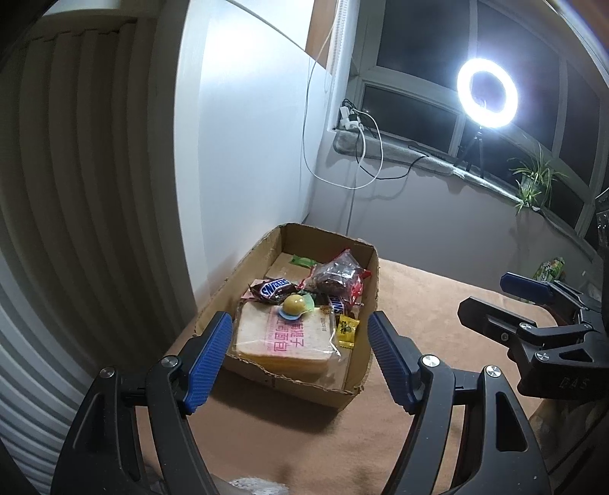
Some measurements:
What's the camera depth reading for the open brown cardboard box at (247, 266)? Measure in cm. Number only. 30
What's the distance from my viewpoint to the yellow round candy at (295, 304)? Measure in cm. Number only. 25
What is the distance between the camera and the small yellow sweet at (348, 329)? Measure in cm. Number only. 28
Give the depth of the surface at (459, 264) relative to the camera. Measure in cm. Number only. 77
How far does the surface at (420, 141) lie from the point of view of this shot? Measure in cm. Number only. 123
